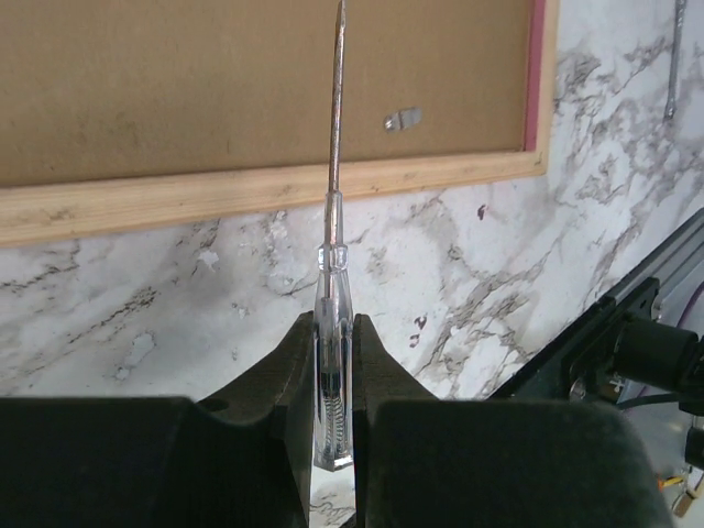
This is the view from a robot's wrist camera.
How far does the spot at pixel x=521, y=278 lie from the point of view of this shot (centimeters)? It's about 31.4 centimeters away.
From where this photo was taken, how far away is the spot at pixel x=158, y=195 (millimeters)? It's roughly 141 millimeters from the lens.
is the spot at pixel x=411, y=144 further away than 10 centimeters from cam Yes
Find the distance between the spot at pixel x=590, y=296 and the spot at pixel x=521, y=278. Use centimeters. Estimated: 12.4 centimeters.
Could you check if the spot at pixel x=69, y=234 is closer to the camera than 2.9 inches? No
